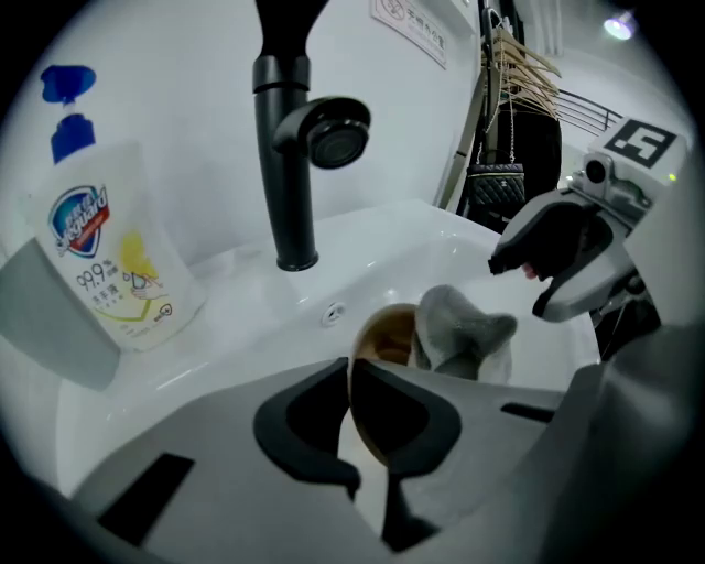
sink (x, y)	(441, 242)
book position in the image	Not found
